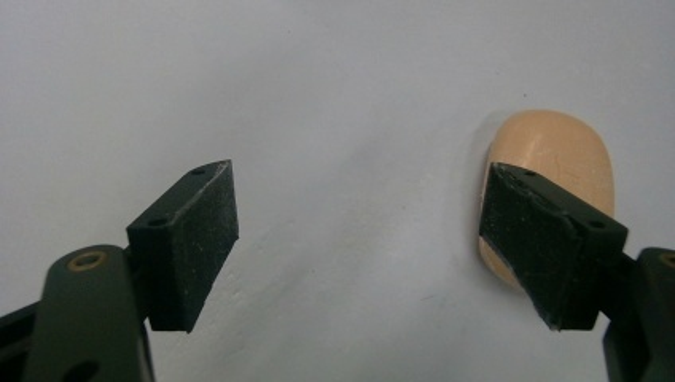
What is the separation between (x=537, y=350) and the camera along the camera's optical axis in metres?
0.156

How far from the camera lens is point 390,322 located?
158 millimetres

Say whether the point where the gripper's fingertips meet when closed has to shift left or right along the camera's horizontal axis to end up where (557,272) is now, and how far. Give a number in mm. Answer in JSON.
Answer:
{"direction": "right", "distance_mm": 44}

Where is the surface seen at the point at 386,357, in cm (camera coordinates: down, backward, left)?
(7.4, -15.3, -2.2)

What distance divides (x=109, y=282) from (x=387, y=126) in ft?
0.507

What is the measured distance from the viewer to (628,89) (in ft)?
0.671

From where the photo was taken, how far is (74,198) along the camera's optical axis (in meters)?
0.171

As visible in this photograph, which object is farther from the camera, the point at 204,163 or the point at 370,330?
the point at 204,163

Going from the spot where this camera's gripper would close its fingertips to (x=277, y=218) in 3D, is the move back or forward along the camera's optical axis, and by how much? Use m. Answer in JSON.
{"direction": "forward", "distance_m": 0.064}

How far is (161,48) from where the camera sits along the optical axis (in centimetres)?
20.2

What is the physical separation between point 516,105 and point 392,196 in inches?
3.70

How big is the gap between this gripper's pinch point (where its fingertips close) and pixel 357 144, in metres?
0.082

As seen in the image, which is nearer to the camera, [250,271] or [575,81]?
[250,271]

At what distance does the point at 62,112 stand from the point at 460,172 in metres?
0.218

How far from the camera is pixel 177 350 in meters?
0.151

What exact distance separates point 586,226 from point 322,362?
0.397 ft

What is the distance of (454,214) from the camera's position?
176 mm

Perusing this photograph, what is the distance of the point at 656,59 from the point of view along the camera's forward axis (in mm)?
211

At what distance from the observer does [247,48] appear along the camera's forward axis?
204 millimetres

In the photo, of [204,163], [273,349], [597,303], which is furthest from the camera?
[204,163]

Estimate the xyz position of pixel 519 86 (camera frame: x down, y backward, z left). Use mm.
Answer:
(-62, -203, -108)

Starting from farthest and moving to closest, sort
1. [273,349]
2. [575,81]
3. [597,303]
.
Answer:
[575,81], [273,349], [597,303]

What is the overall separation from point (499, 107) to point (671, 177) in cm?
9.8

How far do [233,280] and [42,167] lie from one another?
11.7 cm

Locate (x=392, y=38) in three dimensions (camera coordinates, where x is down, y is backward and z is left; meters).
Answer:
(-0.093, -0.210, -0.033)

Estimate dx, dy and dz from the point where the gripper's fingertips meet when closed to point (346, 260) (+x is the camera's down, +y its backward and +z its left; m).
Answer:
(0.038, -0.059, 0.001)
